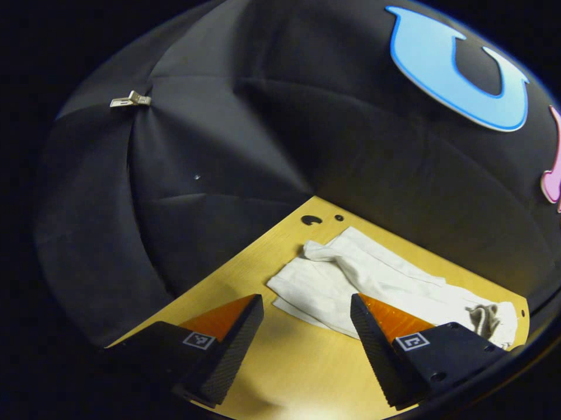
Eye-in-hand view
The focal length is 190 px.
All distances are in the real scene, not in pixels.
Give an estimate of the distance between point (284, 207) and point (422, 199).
From point (284, 207) to point (422, 199) it is 338 millimetres.

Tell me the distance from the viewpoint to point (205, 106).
The distance from the camera to point (205, 106) is 337 millimetres.

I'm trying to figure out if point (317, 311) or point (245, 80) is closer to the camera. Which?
Between point (317, 311) and point (245, 80), the one closer to the camera is point (317, 311).

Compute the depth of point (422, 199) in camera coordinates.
In this image, the depth of point (422, 199) is roughly 291 millimetres.

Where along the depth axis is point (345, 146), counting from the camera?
The range from the camera to point (345, 146) is 327 millimetres.

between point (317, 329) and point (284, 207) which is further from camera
Between point (284, 207) and point (317, 329), the one that lies farther from the camera is point (284, 207).

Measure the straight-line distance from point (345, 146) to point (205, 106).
Going straight from point (345, 146) to point (205, 106) covers 323 millimetres.

